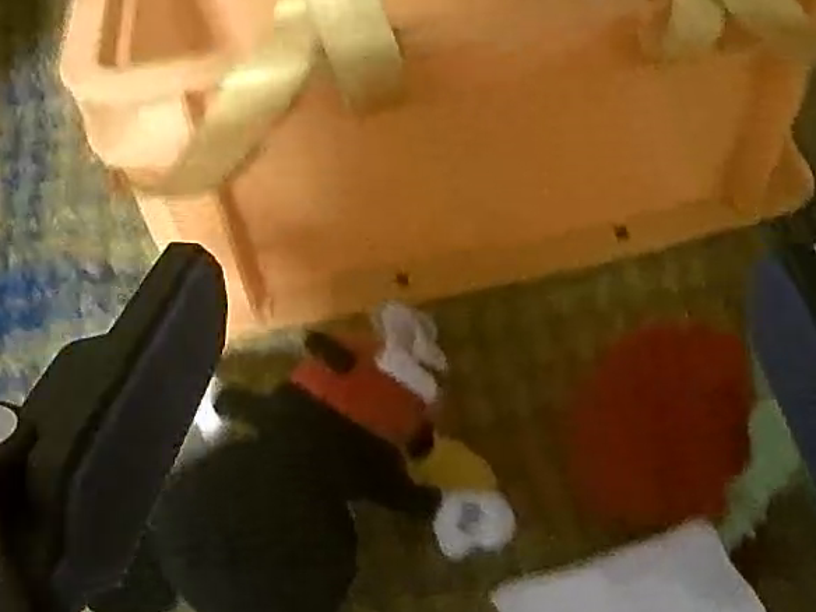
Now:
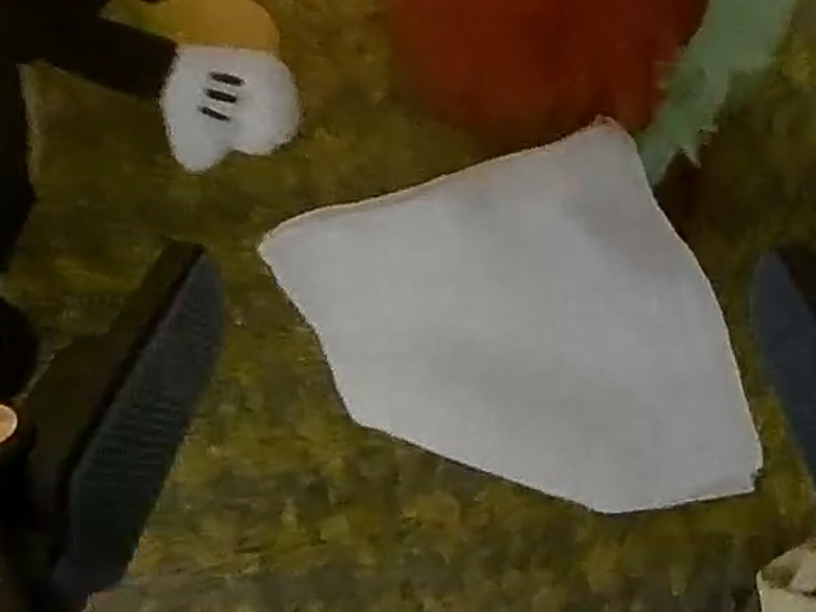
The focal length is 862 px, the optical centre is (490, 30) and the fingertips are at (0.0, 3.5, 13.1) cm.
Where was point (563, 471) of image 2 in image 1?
out of view
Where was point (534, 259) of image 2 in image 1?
[654, 600]
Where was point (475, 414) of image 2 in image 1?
out of view
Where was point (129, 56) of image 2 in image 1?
[416, 498]
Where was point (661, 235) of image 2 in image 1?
[732, 582]
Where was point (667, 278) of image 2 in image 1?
[736, 607]
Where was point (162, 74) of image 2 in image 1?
[435, 507]
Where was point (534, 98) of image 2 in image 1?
[653, 508]
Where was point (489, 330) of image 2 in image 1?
out of view
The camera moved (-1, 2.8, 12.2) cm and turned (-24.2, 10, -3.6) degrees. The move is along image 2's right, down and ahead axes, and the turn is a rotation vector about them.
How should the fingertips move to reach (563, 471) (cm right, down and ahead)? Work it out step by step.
In image 1: out of view, so can't triangulate
Depth by eye ≈ 15.1 cm
Right of the camera ≈ 1.4 cm
Down from the camera ≈ 8.5 cm
From the fingertips = (right, down, depth) - fingertips = (1.4, 8.5, 15.1) - (0.0, 3.5, 13.1) = (1.4, 5.0, 2.0) cm
Between the fingers? no
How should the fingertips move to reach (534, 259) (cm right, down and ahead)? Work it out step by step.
In image 1: (654, 600)
Lens distortion: too large to triangulate
Depth by eye ≈ 14.7 cm
Right of the camera = (x - centre x) · depth / focal length = (534 - 490) · 14.7 / 862 = 0.8 cm
Down from the camera = (y - centre y) · depth / focal length = (259 - 30) · 14.7 / 862 = 3.9 cm
From the fingertips = (right, down, depth) - fingertips = (0.8, 3.9, 14.7) - (0.0, 3.5, 13.1) = (0.8, 0.4, 1.6) cm
Between the fingers? maybe
